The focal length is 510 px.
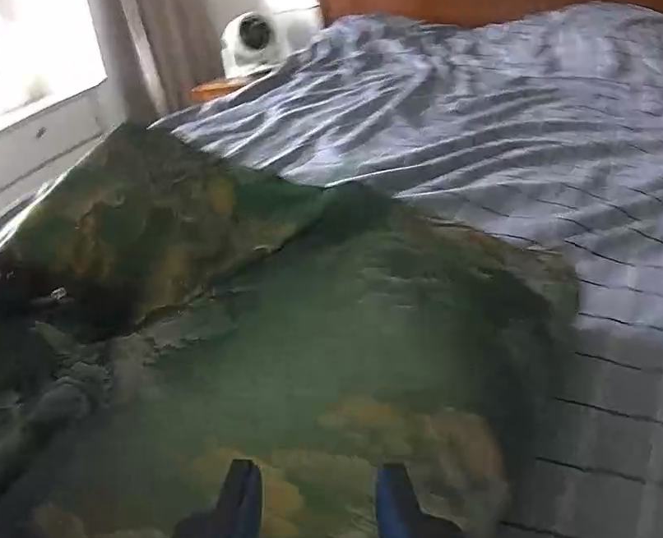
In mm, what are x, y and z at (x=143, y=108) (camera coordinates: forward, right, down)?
(2173, -865, -779)

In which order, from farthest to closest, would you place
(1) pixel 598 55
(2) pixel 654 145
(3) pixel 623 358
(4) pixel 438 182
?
1. (1) pixel 598 55
2. (2) pixel 654 145
3. (4) pixel 438 182
4. (3) pixel 623 358

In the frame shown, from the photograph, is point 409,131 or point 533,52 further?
point 533,52

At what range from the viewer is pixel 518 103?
93.6 cm

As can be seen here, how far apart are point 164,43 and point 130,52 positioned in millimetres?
157

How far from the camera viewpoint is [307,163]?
0.71 metres

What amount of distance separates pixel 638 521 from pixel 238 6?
2.46 meters

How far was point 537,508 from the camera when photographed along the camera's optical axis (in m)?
0.23

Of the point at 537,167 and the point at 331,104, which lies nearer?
the point at 537,167

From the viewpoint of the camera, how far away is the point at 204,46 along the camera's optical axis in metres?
2.25

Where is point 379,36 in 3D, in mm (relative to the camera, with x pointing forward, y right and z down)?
(1409, 147, -709)

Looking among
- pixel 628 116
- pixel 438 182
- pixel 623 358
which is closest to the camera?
pixel 623 358

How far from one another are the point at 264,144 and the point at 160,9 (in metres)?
1.65

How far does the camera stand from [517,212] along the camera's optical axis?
522 millimetres

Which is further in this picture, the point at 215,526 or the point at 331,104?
the point at 331,104

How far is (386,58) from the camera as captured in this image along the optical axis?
132.8 cm

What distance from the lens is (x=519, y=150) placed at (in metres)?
0.69

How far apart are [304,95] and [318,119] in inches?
9.05

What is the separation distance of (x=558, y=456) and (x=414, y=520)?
21.9 cm

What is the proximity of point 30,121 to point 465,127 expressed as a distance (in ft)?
5.86

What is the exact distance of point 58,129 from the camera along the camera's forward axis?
1.88 metres

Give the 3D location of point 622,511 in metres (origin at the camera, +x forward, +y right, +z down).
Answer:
(0.221, 0.163, 0.127)

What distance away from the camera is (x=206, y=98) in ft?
6.55
